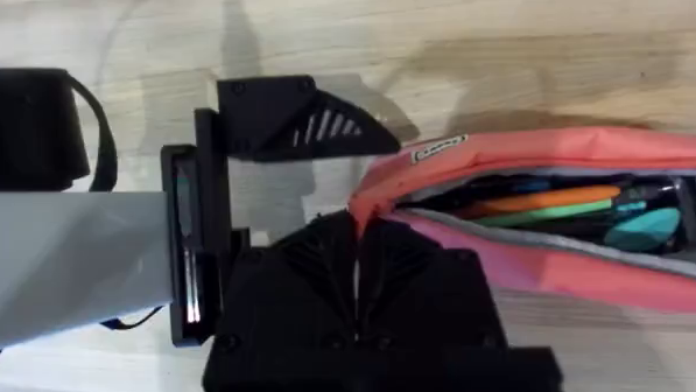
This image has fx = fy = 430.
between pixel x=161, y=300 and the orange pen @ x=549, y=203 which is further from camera orange pen @ x=549, y=203
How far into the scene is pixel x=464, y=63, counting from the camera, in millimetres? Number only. 292
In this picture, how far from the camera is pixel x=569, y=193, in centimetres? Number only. 25.0
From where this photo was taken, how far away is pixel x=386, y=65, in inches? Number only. 12.0
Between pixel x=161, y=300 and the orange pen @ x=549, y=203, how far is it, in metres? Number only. 0.219
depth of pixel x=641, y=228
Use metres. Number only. 0.249
